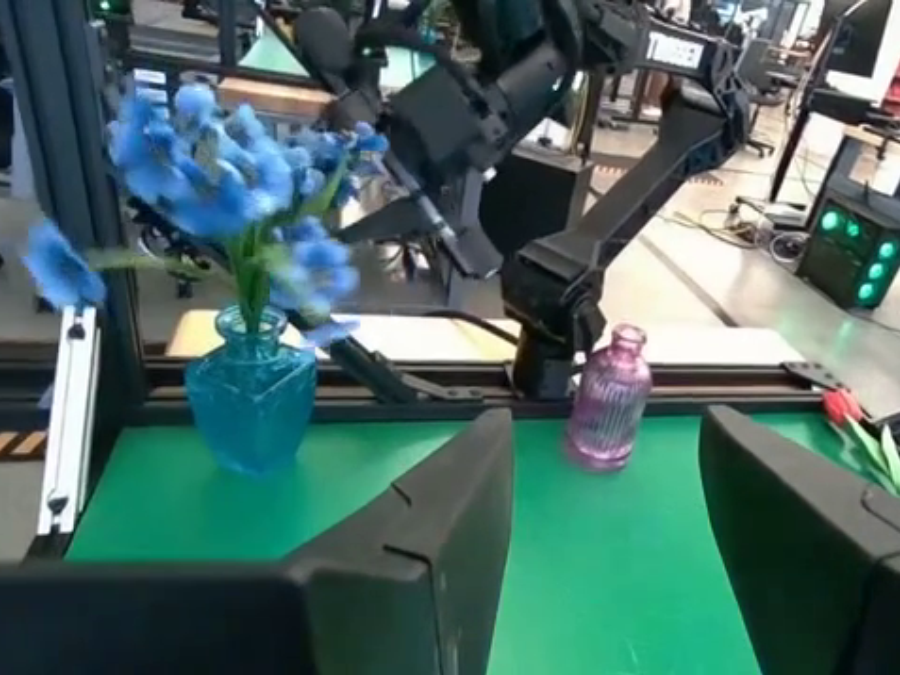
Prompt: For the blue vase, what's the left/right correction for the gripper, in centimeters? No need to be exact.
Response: 21 left

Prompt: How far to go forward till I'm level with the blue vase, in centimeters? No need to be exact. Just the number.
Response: 28

